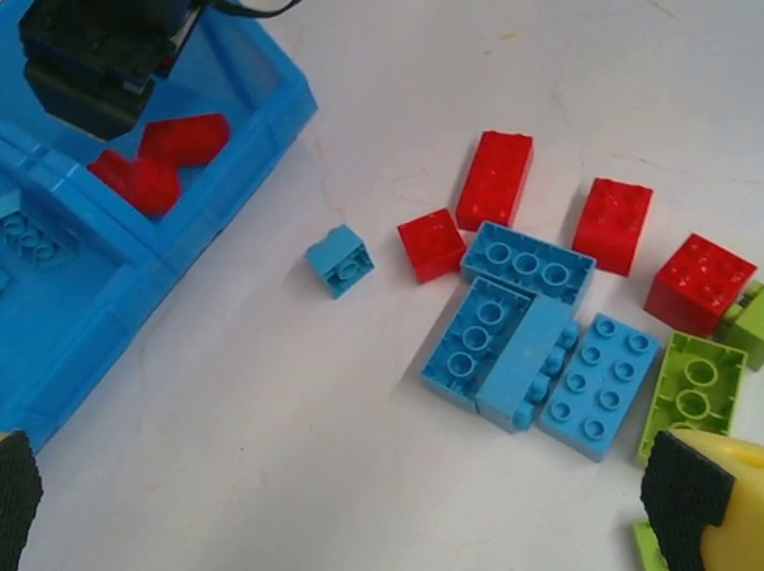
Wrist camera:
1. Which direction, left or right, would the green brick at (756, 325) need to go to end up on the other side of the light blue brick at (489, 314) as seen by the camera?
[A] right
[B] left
[B] left
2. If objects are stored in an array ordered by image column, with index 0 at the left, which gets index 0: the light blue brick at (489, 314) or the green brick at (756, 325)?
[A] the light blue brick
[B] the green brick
[A] the light blue brick
